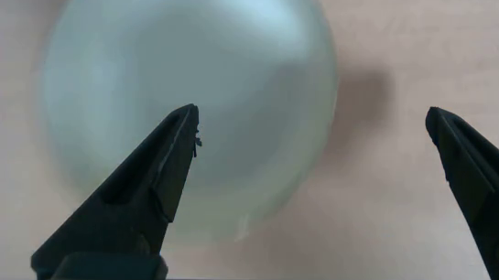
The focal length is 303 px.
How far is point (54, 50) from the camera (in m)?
0.196
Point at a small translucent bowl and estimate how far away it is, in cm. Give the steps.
Location: (183, 78)
Opposite edges: (40, 100), (335, 100)
Span in the image = 335 - 40 = 295 px
Actual span ≈ 19.0 cm
Depth = focal length · actual span / span in the image = 303 · 19.0 / 295 = 19.5 cm
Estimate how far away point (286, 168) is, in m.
0.179
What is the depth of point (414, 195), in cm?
17.2
